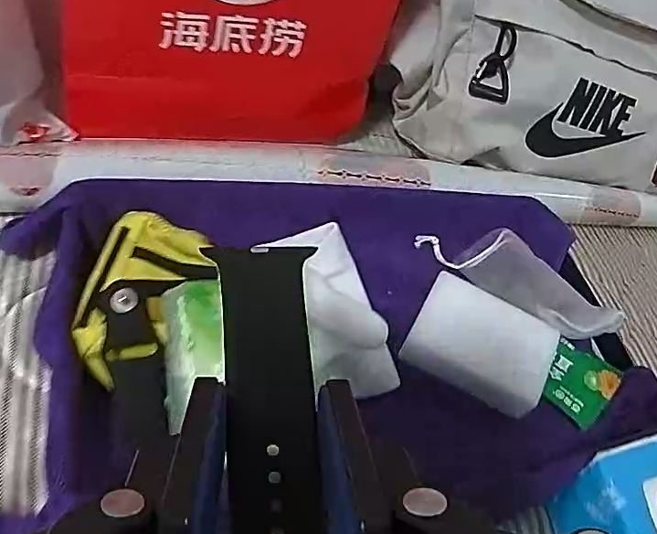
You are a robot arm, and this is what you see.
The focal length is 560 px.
### Is the surface at (28, 421) located more distant from the camera compared to the surface at (138, 4)? Write 1 for yes and 0 for no.
0

### Tell me which of the surface at (457, 70) and the surface at (32, 266) sits nearer to the lens.
The closer one is the surface at (32, 266).

### Find the distance between the surface at (630, 458) and the camera. In cm, please.
It's 23.8 centimetres away.

### Find the distance between the surface at (316, 266) and the camera. In cm, please.
Close to 28.5 centimetres.

### What's the range from the camera to the surface at (376, 402) in cm?
I'd say 28.7 centimetres.

